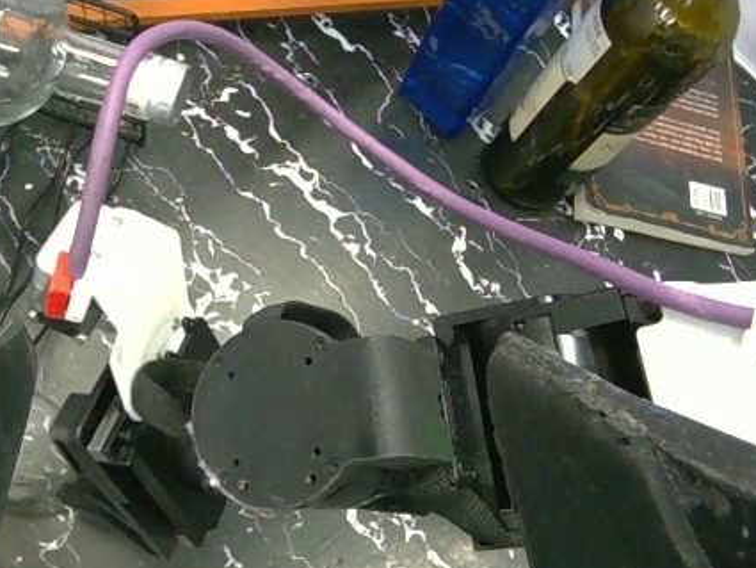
(1) Would moving right or moving left take the gripper away from the dark wine bottle?
Solution: left
(2) Would a 17 centimeters advance of the gripper leave its fingertips short of the spot where they're even with the dark wine bottle? True or false?
Solution: true
